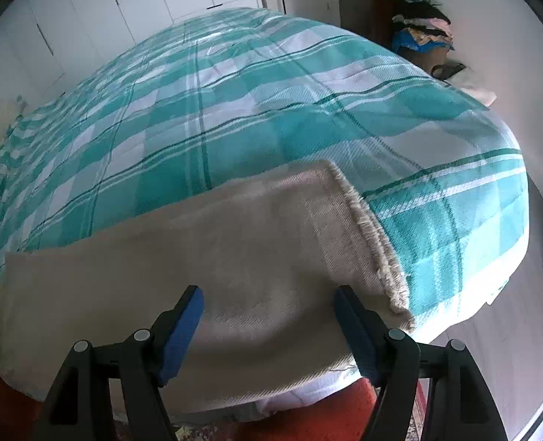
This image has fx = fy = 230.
Question: At what distance from the camera does point [320, 47] appear? (in cm)
Answer: 32.5 cm

Question: At what distance from the camera does point [135, 212] appear? (in cm)
Answer: 21.7 cm

Question: At what distance from the camera does point [364, 330] appear? (in cm)
Answer: 7.4 cm

Question: At what distance from the camera does point [348, 72] appear? (in cm)
Answer: 27.9 cm

Question: At what distance from the camera does point [352, 100] appear? (in cm)
Answer: 24.7 cm

Question: At what distance from the camera does point [443, 281] appear? (in cm)
Answer: 11.8 cm

Question: Say the depth of point [336, 148]. (in cm)
Answer: 20.5 cm

